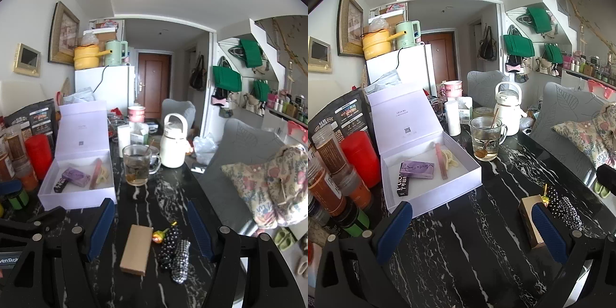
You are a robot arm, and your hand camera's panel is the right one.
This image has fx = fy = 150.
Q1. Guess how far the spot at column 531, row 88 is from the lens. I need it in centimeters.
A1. It's 202.2 cm away.

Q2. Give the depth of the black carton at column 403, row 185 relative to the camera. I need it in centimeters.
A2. It's roughly 34.2 cm from the lens.

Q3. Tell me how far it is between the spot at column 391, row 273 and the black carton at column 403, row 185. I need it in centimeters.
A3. About 21.7 cm apart.

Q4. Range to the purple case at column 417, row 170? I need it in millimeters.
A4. Looks like 372 mm.

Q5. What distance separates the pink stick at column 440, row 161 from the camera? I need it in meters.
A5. That's 0.399 m.

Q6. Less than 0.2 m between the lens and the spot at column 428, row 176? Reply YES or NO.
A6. NO.

